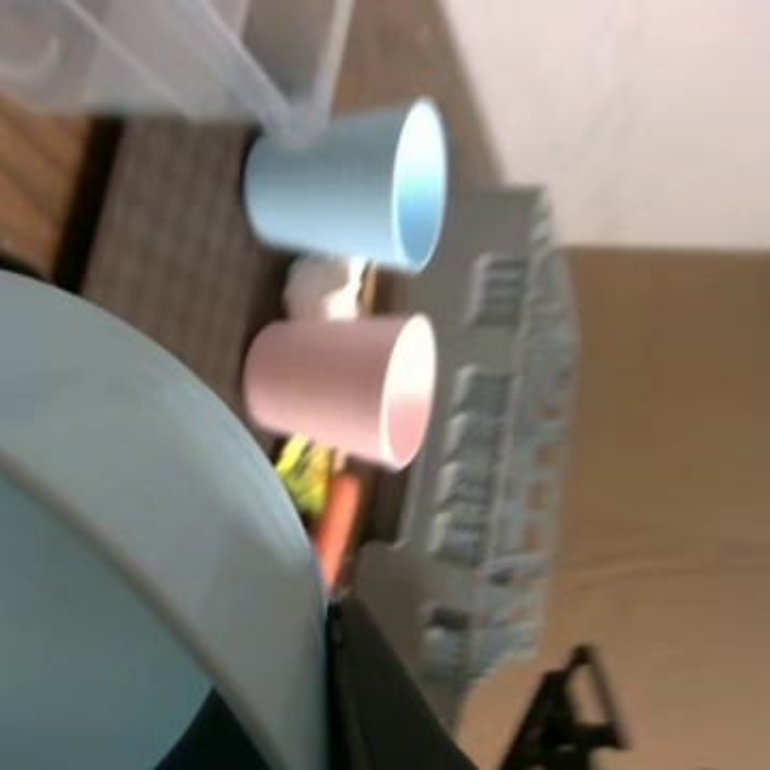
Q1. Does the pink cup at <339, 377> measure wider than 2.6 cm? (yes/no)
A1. yes

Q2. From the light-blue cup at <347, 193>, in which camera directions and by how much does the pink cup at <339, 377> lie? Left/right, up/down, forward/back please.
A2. left 0.3 cm, then down 8.1 cm, then forward 2.1 cm

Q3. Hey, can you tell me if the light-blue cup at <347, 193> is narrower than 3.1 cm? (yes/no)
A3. no

